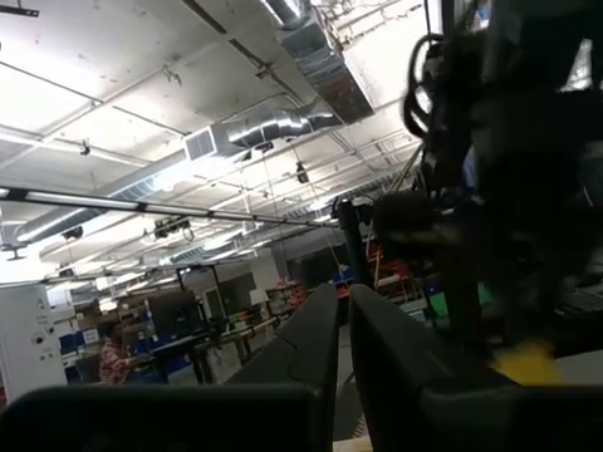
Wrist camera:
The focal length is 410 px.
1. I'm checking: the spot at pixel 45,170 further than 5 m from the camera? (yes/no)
no
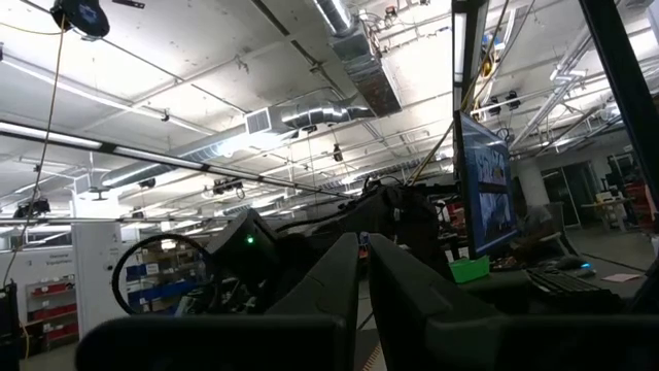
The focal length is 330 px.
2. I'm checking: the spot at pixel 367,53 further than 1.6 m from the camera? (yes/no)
yes
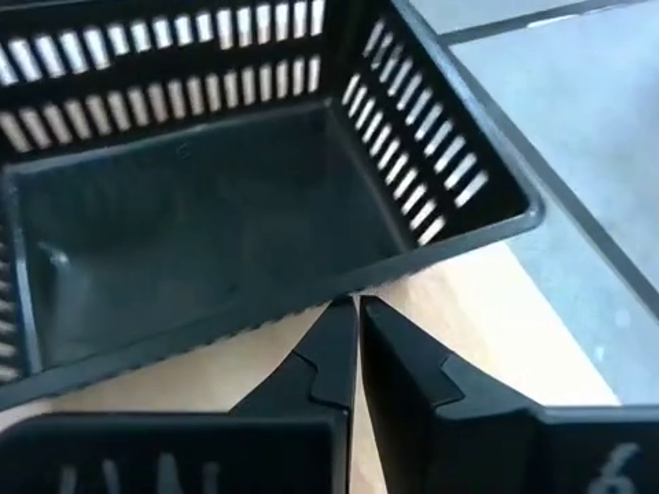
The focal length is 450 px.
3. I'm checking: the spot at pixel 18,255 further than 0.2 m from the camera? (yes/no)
yes
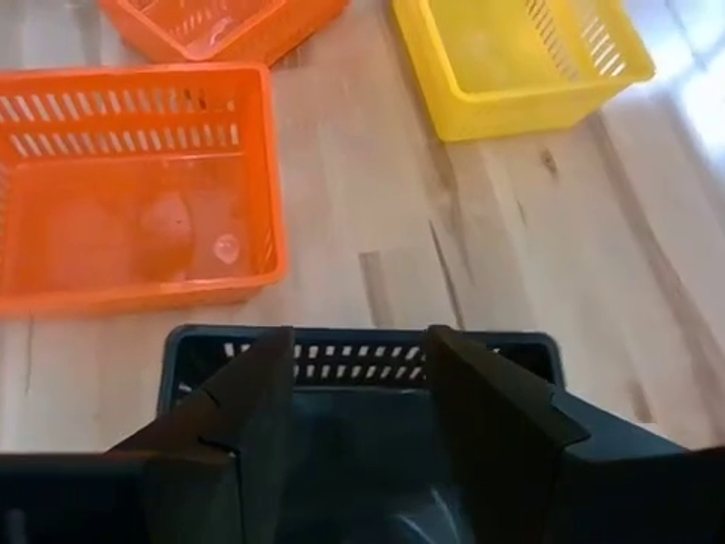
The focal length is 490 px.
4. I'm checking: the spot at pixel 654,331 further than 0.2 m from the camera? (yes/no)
yes
